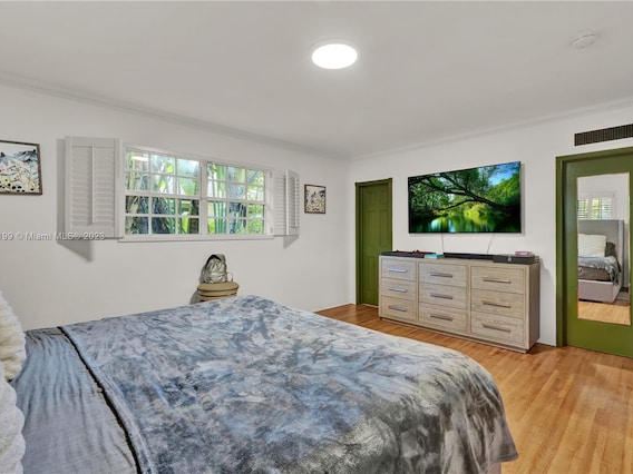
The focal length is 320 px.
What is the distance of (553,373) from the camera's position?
274 cm

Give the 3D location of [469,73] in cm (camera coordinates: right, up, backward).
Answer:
(117, 125, -244)

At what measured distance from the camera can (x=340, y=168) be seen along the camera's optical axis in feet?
17.2

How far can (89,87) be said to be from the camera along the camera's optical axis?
2.71m

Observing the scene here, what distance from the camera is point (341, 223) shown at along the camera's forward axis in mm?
5278

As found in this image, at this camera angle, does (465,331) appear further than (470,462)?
Yes

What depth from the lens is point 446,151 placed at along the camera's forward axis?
421cm

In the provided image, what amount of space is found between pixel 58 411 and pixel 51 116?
9.29 ft

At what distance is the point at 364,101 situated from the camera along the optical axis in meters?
2.99

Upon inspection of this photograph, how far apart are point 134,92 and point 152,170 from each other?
0.83 m

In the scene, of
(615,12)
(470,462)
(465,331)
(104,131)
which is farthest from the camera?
(465,331)

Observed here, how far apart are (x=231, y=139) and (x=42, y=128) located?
177 centimetres

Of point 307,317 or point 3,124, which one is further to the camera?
point 3,124

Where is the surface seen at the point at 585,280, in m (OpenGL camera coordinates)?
(2.77, -0.45, -3.27)

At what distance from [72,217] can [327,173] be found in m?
3.30

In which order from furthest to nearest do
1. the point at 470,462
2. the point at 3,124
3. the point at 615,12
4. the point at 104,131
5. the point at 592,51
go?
the point at 104,131
the point at 3,124
the point at 592,51
the point at 615,12
the point at 470,462

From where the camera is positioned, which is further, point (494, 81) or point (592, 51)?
point (494, 81)

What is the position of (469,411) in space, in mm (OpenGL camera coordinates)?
(583, -663, -1212)

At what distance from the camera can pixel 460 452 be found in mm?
1119

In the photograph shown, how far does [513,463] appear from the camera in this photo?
5.59 feet

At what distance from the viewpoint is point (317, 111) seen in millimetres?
3252

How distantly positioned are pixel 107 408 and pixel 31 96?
2.97 meters

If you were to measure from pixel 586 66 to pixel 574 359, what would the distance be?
2558mm
